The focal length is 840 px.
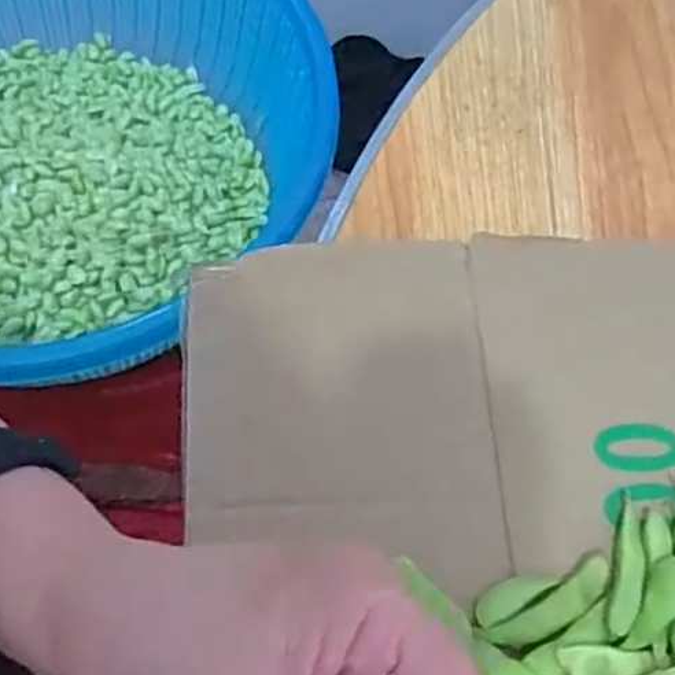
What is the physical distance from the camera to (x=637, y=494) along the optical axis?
1.042 feet

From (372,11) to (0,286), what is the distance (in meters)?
0.943

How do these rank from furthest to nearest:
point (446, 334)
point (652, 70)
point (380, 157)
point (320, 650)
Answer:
point (652, 70)
point (380, 157)
point (446, 334)
point (320, 650)

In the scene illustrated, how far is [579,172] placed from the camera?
393 mm

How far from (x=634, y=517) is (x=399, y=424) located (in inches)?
3.67

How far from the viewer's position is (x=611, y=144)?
1.322ft

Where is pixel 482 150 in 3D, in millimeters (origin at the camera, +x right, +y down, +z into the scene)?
(68, -88, 392)

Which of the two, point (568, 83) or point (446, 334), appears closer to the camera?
point (446, 334)

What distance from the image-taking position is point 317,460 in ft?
1.023

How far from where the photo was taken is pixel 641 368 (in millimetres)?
339

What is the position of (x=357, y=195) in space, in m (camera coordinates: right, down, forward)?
(0.009, -0.063, 0.374)

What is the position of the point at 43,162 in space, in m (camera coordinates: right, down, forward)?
(-0.209, -0.125, 0.600)

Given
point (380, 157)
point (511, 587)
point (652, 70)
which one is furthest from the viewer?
point (652, 70)

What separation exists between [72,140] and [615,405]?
1.501ft

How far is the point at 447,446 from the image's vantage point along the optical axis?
321mm

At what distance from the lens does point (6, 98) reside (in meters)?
0.678

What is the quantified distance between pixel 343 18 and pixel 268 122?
732 millimetres

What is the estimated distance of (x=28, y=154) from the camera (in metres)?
0.615

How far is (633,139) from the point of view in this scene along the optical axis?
40.5 cm

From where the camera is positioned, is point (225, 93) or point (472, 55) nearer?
point (472, 55)

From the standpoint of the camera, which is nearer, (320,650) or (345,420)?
(320,650)

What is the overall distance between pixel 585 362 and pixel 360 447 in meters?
0.099

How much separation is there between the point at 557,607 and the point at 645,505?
5.5 cm
